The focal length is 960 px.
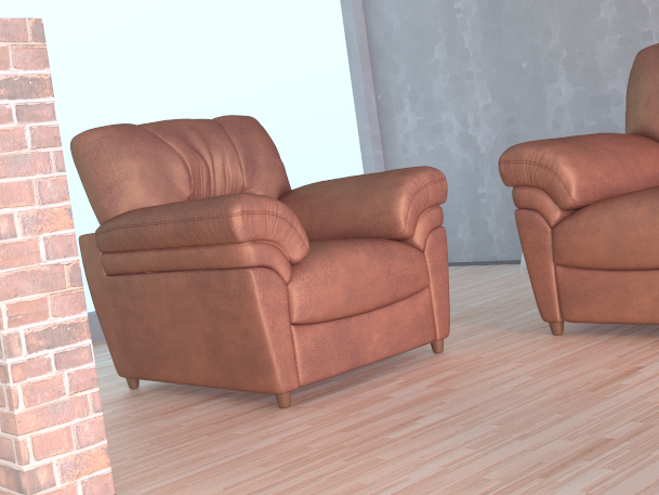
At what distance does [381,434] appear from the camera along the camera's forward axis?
235cm

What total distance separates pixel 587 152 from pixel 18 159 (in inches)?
78.6

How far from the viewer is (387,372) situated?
305 cm

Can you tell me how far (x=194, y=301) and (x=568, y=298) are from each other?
1.23 meters

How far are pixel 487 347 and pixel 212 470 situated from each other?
1301 mm

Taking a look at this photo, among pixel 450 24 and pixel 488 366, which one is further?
pixel 450 24

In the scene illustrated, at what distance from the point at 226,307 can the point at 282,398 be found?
12.0 inches

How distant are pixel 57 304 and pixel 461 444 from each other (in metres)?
0.95

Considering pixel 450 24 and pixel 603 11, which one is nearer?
pixel 603 11

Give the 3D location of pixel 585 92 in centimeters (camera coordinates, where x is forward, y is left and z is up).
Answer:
(497, -130, 79)

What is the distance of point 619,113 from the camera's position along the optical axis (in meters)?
4.86

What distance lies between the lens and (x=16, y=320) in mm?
1926

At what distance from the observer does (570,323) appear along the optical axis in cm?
347

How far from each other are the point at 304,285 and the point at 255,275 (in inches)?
6.8

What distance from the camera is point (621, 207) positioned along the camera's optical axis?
301 centimetres

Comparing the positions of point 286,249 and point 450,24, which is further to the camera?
point 450,24

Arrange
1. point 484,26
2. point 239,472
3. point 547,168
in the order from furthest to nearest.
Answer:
point 484,26
point 547,168
point 239,472

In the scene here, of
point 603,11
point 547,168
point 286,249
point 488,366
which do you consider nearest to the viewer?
point 286,249

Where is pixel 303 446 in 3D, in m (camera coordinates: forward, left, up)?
(2.33, 0.06, -0.48)

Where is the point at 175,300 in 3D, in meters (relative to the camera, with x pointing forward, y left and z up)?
(2.91, 0.47, -0.16)

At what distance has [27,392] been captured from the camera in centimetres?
194

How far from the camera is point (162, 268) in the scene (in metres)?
2.91

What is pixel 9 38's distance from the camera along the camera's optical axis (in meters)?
1.94
